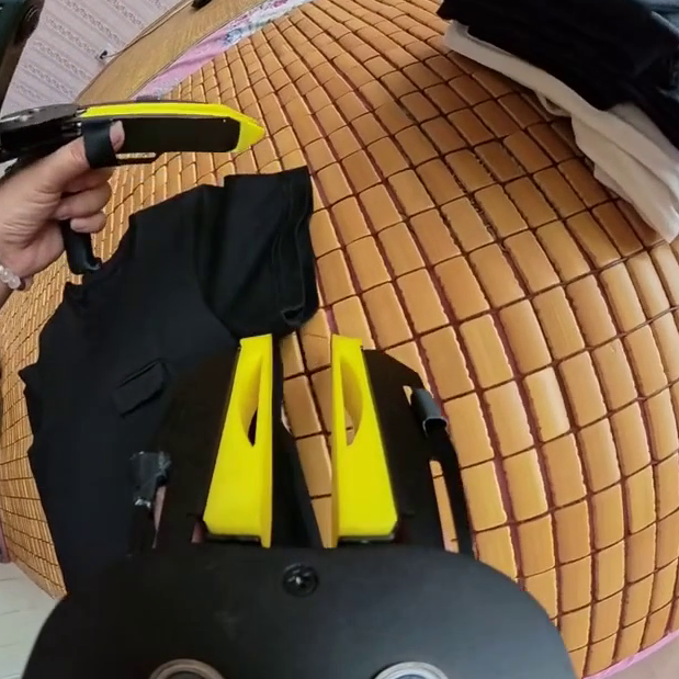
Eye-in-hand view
What distance is pixel [467, 174] from the camera at? Use centimetres. No need to be exact. Digits only.

21

Quick one: depth of pixel [129, 576]? Use centimetres. No need to be exact. Digits only.

4

Compare the depth of pixel [117, 184] and pixel [534, 433]. Which is farther?

pixel [117, 184]

Guess how far pixel [522, 128] is from the lens. Use centimetres. No need to be exact. Digits only.

20

